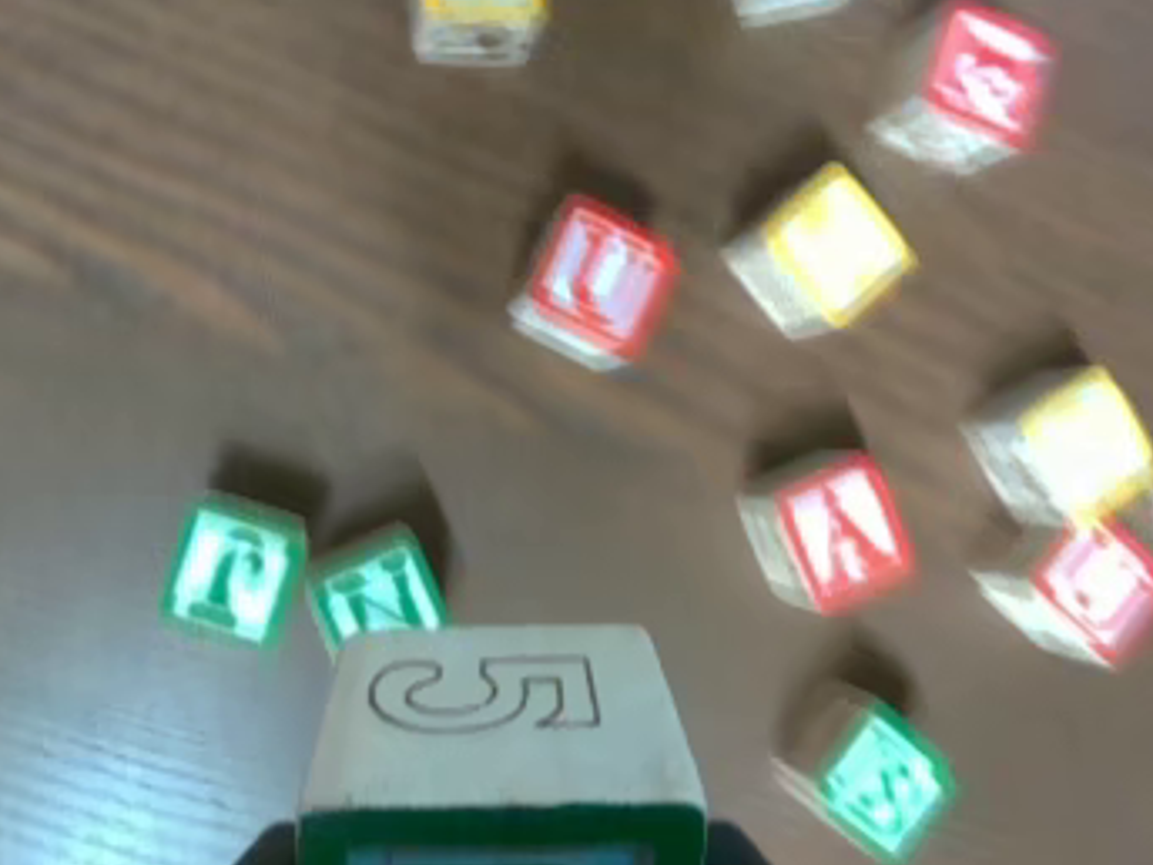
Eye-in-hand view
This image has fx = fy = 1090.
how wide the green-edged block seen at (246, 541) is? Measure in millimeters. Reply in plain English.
To fit around the green-edged block seen at (246, 541), the fingers should spread 29mm.
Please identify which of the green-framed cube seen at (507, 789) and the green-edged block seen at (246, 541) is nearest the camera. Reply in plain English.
Measured from the camera, the closer of the green-framed cube seen at (507, 789) and the green-edged block seen at (246, 541) is the green-framed cube.
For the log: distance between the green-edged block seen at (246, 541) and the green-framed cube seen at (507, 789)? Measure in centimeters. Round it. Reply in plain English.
The green-edged block seen at (246, 541) and the green-framed cube seen at (507, 789) are 20cm apart.
